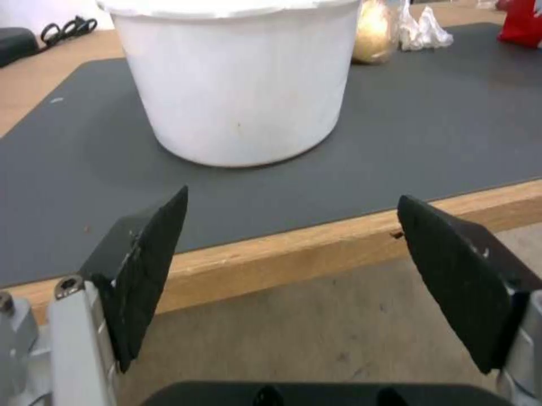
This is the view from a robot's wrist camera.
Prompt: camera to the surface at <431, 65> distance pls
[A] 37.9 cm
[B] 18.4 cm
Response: A

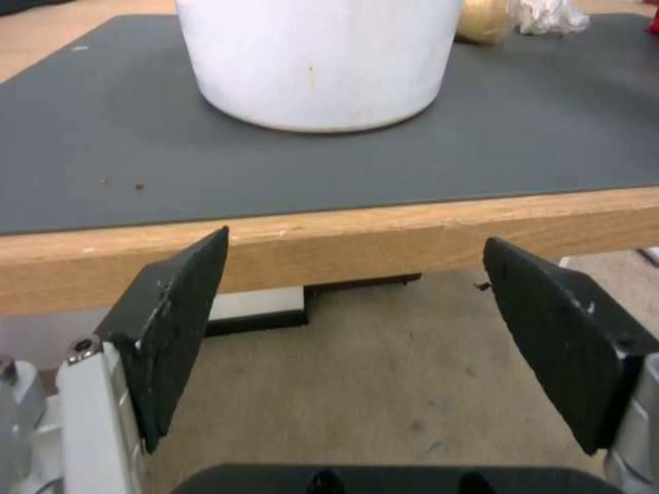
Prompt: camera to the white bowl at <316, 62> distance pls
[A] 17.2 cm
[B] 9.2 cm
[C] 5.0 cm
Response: A

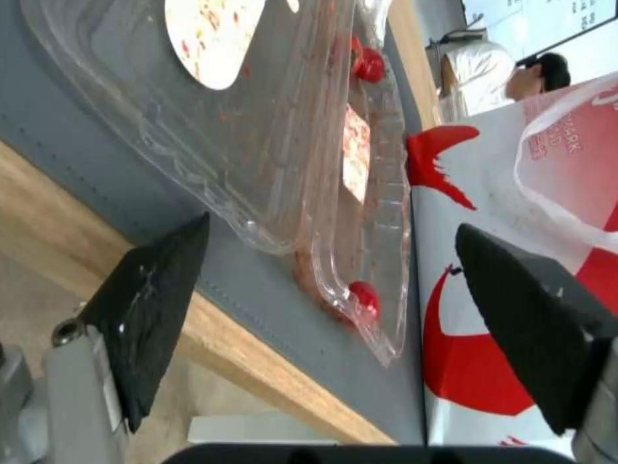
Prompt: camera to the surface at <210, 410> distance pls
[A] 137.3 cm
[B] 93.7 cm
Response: B

